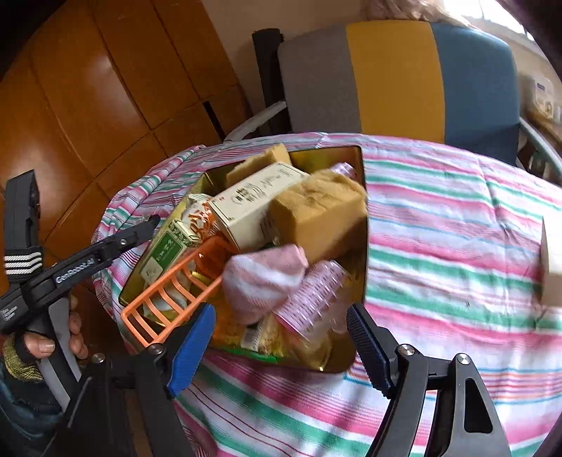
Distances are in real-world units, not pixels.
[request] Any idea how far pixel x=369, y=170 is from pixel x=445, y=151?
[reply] Approximately 170 mm.
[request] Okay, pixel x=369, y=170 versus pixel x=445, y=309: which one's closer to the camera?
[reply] Pixel x=445, y=309.
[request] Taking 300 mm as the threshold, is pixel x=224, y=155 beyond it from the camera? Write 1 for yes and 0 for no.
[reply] 1
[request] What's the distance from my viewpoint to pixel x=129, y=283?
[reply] Approximately 226 mm.
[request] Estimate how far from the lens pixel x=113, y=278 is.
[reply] Approximately 322 mm.
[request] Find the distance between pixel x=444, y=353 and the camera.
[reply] Approximately 122 mm.
